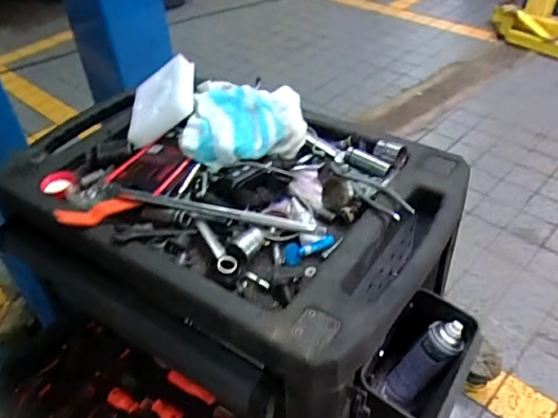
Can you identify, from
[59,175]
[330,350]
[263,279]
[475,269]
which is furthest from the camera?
[475,269]

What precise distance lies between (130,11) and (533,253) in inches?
65.21

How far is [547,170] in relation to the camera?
232.4 cm

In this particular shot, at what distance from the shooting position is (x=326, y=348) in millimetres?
595

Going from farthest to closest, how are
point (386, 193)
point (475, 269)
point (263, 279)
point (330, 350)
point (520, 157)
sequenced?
1. point (520, 157)
2. point (475, 269)
3. point (386, 193)
4. point (263, 279)
5. point (330, 350)

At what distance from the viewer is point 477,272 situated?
1890mm

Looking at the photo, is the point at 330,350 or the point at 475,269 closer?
the point at 330,350

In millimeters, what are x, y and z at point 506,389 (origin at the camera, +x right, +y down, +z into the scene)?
(681, 541, 1545)

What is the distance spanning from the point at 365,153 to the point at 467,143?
1.787 m

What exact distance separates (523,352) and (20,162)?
1526 mm

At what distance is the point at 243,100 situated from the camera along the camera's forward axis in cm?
93.0

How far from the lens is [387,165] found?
33.55 inches

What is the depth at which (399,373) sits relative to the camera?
923 mm

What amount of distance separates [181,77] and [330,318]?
0.535m

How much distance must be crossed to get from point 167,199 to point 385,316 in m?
0.370

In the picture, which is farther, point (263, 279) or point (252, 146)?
point (252, 146)

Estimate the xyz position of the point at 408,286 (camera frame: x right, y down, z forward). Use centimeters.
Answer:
(16.4, 9.8, 65.2)

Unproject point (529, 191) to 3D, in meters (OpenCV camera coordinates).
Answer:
(1.085, -0.076, 2.237)

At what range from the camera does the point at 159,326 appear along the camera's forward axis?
703 millimetres

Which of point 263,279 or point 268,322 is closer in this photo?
point 268,322

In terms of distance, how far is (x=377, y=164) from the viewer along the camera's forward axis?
858mm

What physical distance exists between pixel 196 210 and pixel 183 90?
10.28 inches

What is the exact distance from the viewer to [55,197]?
0.861 meters
